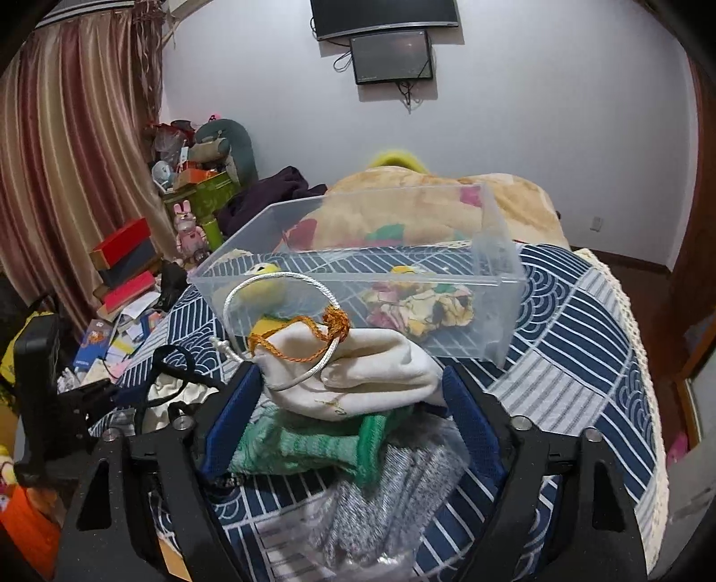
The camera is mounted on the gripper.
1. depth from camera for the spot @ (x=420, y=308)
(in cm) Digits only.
15.7
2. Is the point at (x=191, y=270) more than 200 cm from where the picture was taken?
no
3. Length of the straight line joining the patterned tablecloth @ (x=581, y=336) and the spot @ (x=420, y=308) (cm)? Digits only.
13.2
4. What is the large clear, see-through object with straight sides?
A plastic storage bin
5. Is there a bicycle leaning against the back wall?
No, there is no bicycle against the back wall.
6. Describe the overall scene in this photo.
A gripper reaches over a table covered with a patterned cloth, where fabric items lie in front of a plastic container. The room behind is cluttered, with striped curtains and piled belongings on the left. Dark screen-like panels are mounted on a pale wall at the back.
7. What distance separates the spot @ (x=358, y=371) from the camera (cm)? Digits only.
11.3
